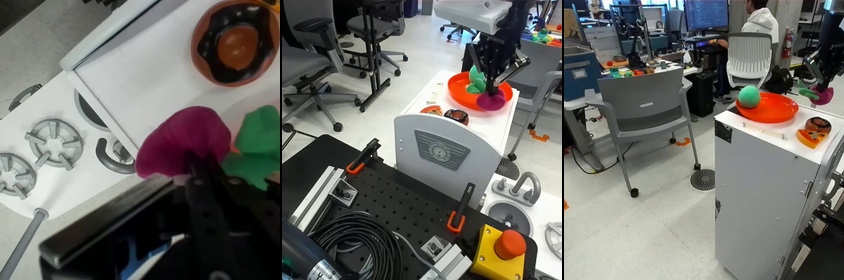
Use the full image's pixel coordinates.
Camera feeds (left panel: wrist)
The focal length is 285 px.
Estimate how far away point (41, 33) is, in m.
1.04
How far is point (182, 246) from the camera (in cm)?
9.2
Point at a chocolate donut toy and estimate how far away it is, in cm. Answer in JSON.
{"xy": [235, 43], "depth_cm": 19.3}
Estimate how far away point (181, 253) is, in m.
0.09
